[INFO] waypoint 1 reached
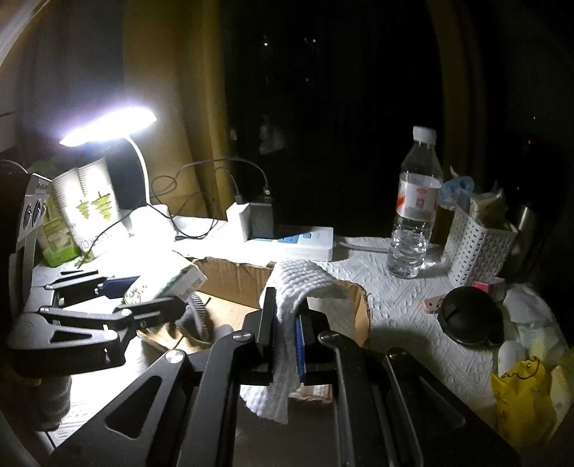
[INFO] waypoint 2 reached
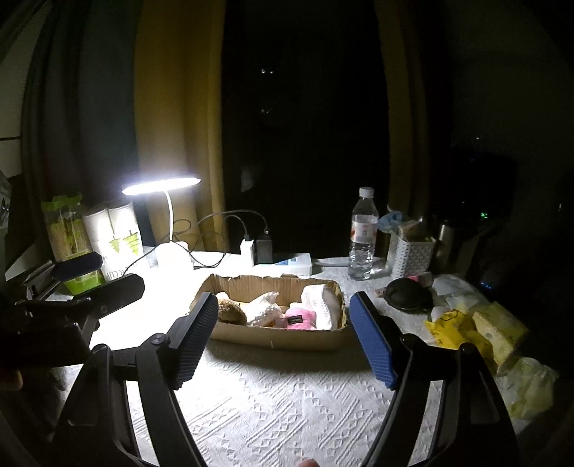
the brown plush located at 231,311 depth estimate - 312 mm
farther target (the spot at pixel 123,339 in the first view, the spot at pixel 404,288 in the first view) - The spot at pixel 404,288 in the first view
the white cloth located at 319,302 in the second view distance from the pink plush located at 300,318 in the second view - 44 mm
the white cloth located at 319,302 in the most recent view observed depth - 347 mm
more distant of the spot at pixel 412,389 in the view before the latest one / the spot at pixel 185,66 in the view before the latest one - The spot at pixel 185,66 in the view before the latest one
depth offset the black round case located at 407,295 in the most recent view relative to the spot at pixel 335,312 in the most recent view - 55 mm
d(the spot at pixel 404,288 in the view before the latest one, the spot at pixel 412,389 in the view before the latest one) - 284 mm
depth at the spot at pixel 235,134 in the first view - 545 mm
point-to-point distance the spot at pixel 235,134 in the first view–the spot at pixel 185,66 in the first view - 242 mm
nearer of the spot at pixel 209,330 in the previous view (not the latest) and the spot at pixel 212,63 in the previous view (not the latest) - The spot at pixel 209,330 in the previous view (not the latest)
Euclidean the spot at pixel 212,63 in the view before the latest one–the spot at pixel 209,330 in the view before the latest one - 546 mm
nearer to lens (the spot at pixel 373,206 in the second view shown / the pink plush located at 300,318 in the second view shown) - The pink plush located at 300,318 in the second view shown
